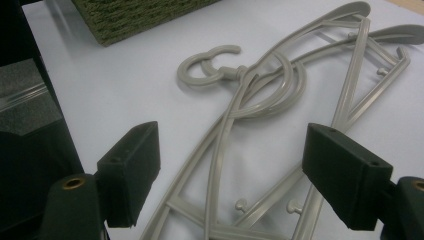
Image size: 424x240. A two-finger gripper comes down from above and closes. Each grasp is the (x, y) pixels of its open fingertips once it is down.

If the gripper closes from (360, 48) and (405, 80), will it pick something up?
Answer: No

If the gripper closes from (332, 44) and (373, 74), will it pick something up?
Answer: Yes

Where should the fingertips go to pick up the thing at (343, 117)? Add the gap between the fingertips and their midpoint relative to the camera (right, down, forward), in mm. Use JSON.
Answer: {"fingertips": [[332, 69], [362, 78]], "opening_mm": 34, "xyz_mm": [160, -54, 254]}

